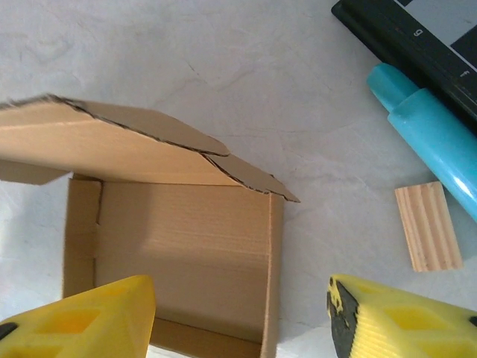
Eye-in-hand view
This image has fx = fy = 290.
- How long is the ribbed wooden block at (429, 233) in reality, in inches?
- Roughly 2.3 inches at its longest.
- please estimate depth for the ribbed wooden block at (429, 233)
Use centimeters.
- That's 20.1 centimeters.
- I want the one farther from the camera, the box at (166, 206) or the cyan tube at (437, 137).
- The box, I'd say.
